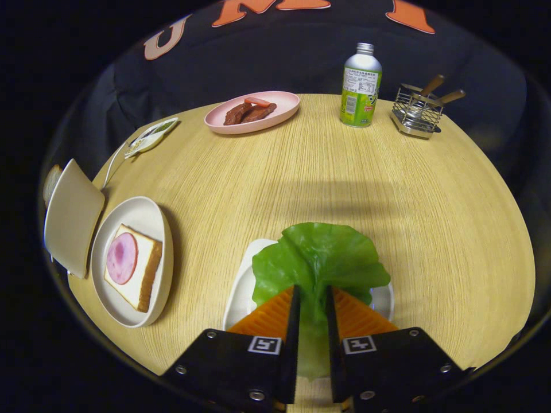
I want to know how far the spot at column 422, row 149 is from the camera. Report lengths in cm. Roughly is fine. Return JSON.

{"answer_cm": 23}

Work out how far the spot at column 170, row 203 is from the camera's viewpoint. Report lengths in cm. Roughly is fine. Return JSON.

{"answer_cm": 25}

Quick one: the spot at column 336, row 156 or the spot at column 366, row 214, which is farther out from the camera? Return JSON.

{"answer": "spot at column 336, row 156"}

Need depth of the spot at column 357, row 159 from the camera. Report lengths in cm. Roughly is fine. Return JSON.

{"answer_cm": 24}

How much distance separates the camera from the spot at column 162, row 160? Report lengths in cm. Roughly is fine. Return JSON.

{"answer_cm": 34}

What's the camera's distance to the spot at column 442, row 268? Report lengths in cm. Roughly is fine. Return JSON.

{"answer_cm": 13}

I want to know how far the spot at column 162, row 160 is from the spot at column 366, row 214. Report lengths in cm. Roughly is fine. Return JSON.

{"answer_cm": 39}

